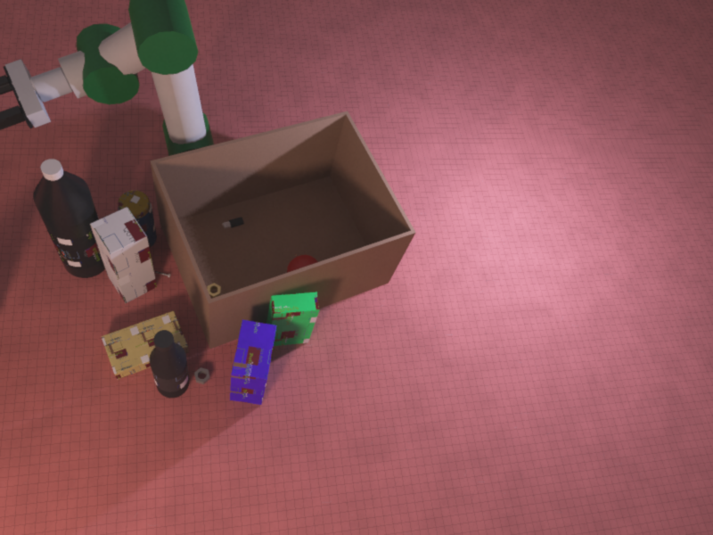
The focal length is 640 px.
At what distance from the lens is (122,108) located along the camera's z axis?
1455 millimetres

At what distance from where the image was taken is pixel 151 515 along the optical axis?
3.572 ft

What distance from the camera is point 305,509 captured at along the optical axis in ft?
3.74

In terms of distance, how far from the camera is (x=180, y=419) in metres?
1.17

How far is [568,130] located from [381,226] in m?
0.70

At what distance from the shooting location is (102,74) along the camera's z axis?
105.9 centimetres

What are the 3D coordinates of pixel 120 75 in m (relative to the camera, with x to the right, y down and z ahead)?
(-0.396, -0.322, 1.072)

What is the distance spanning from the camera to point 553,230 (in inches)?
60.26

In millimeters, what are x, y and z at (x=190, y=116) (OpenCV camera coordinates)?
(-301, -274, 1157)

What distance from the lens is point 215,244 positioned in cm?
134.0

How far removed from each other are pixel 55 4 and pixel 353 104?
2.506 ft

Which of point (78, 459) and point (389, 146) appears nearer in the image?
point (78, 459)

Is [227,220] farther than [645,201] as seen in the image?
No

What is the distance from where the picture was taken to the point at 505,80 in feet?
5.68

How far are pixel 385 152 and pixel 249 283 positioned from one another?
481 mm

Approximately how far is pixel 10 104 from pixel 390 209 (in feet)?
2.88

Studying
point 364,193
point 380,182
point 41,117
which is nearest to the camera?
point 41,117
